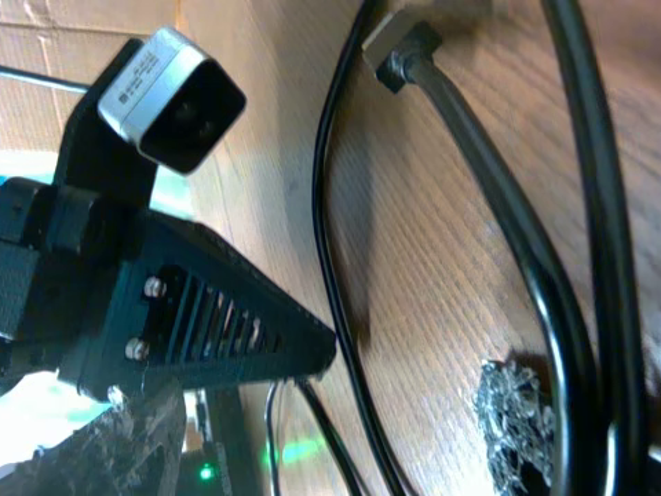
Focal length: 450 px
- Using depth, how far is the spot at pixel 650,207 from the spot at pixel 234,400 in millimeters?
- It's about 412 mm.
- Using depth, how far is the spot at pixel 525,167 from the spot at pixel 76,47 in millimeters?
- It's about 693 mm.
- Using depth, how far is the spot at pixel 536,197 from the spot at pixel 316,126 in millimeters?
- It's about 110 mm.
- Please verify whether the lens is less than 40 mm from the spot at pixel 525,167. Write 1 for yes and 0 for no.
- 0
